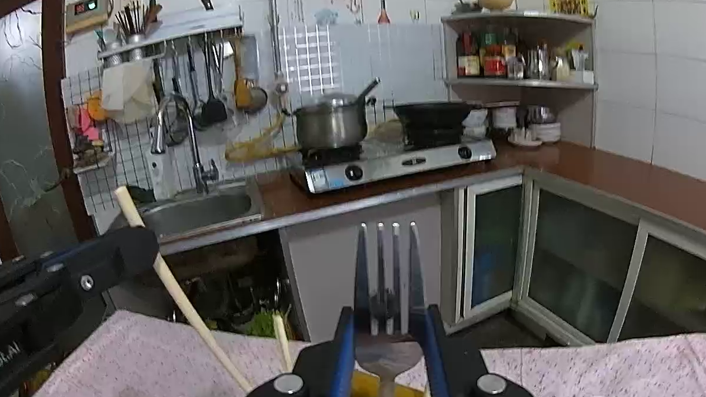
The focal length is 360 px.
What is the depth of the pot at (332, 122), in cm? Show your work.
Real size ~ 18.5 cm
Edge pixels: (332, 93), (350, 146)
Size in the image = sqrt((350 - 332)**2 + (146 - 93)**2) = 56 px
Depth = focal length * real size / size in the image = 360 * 18.5 / 56 = 118.9 cm
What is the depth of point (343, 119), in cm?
114.6
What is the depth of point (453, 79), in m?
1.678
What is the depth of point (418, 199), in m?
1.230
